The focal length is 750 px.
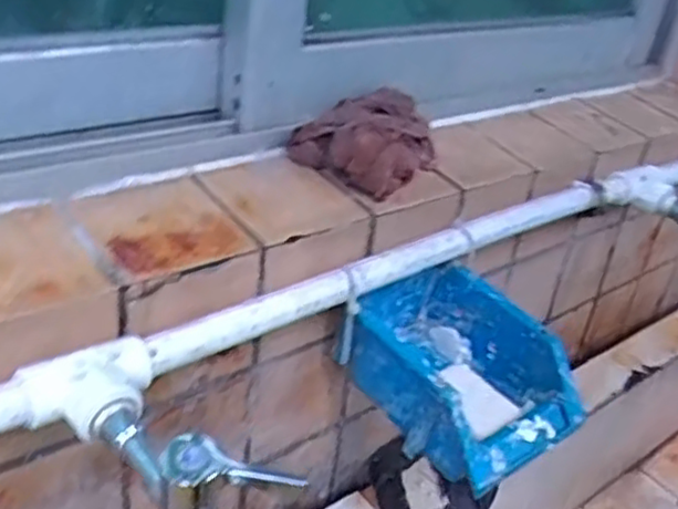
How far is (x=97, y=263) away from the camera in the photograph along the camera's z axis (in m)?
0.466

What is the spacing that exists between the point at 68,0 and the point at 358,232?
10.37 inches

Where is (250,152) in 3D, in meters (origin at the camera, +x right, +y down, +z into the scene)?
(-0.072, -0.083, 0.611)

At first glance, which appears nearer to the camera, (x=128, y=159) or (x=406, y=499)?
(x=128, y=159)

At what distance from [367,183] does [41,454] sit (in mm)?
300

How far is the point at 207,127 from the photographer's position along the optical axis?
598 mm

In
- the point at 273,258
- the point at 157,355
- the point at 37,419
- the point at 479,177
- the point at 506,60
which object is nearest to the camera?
the point at 37,419

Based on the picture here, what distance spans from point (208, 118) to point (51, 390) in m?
0.267

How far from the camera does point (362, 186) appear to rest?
0.591 meters

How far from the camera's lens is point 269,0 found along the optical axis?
0.571 m

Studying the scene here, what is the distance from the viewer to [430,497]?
70.7 cm

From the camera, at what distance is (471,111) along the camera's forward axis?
79.3cm

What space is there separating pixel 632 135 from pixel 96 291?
63.1 centimetres

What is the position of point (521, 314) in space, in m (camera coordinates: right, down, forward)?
(0.147, 0.048, 0.608)

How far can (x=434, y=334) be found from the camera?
67.3cm

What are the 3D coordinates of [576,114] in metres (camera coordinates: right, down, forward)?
(0.269, -0.159, 0.855)

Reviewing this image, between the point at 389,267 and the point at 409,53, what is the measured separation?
236 millimetres

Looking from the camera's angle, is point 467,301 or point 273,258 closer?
point 273,258

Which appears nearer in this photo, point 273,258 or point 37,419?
point 37,419

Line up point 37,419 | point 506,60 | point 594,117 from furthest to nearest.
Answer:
point 594,117 > point 506,60 > point 37,419

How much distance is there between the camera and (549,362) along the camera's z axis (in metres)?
0.598

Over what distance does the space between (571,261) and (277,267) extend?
42.8cm

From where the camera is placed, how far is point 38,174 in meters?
0.514
